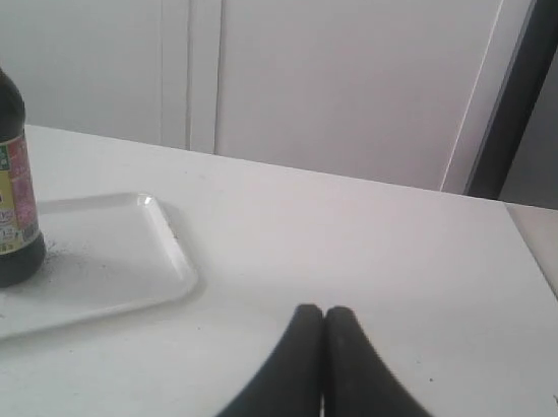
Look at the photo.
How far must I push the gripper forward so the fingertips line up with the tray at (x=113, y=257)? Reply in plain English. Depth-wise, along the approach, the tray at (x=113, y=257) lies in front of the fingers by 344 mm.
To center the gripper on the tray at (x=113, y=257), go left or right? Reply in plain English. To line up with the tray at (x=113, y=257), the gripper must shift left.
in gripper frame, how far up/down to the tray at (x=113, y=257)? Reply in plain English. The TCP, moving up or down in the end effector's frame to center on the tray at (x=113, y=257), needs to go 141 mm down.
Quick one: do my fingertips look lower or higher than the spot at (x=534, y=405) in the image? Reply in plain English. In the image, the fingertips appear higher than the spot at (x=534, y=405).
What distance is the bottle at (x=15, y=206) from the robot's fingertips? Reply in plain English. Straight-line range from the fingertips to the bottle at (x=15, y=206): 377 mm.
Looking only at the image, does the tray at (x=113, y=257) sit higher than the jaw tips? Yes.
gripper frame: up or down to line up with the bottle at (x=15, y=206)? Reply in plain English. In the gripper's own frame, the vertical direction toward the bottle at (x=15, y=206) is down.
